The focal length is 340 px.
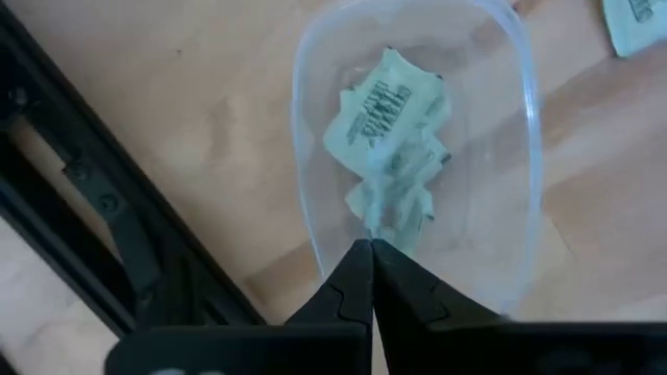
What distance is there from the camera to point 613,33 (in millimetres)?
161

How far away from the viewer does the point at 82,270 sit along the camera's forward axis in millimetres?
187

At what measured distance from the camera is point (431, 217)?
0.620 ft

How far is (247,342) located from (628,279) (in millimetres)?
249

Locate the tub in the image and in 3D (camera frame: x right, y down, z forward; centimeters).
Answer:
(482,188), at (8.1, -0.2, 18.6)

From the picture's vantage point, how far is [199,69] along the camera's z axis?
17.4cm

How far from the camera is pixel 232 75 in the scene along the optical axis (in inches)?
6.88

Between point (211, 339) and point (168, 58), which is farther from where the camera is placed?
point (168, 58)

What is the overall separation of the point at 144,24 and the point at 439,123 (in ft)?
0.52

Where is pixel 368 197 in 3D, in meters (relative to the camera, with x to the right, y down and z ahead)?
(0.017, 0.003, 0.183)

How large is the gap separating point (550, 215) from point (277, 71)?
170 millimetres

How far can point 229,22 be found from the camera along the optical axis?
0.549ft

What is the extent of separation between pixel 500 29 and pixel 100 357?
30.4 centimetres

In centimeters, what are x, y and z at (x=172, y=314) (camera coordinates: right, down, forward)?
(-7.5, 5.6, 15.3)

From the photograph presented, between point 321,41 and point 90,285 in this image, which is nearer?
point 321,41

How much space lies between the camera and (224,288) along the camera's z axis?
0.650ft

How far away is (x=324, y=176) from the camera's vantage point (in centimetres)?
18.8

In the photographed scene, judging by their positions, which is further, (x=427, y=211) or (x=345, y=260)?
(x=427, y=211)
